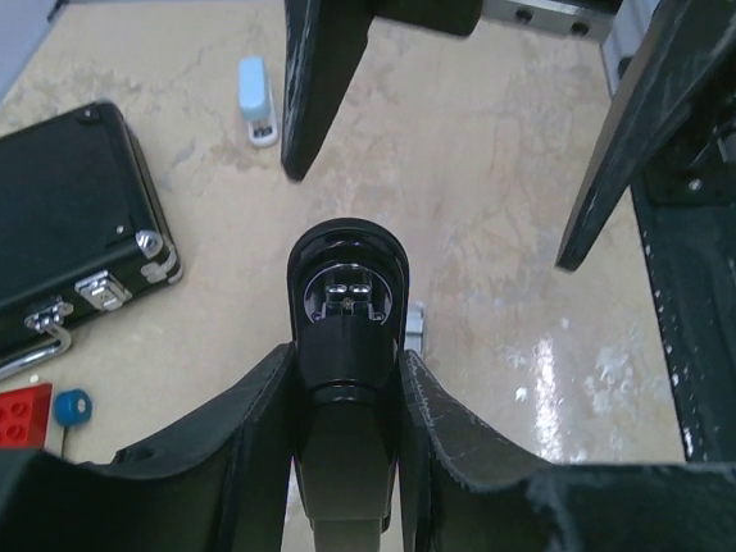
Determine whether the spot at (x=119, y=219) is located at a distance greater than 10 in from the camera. yes
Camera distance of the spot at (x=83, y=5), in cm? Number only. 70.2
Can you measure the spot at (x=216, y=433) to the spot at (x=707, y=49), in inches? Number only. 5.4
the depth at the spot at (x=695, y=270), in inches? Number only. 15.7
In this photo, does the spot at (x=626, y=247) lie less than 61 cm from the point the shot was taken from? yes
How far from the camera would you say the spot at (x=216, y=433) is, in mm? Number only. 84
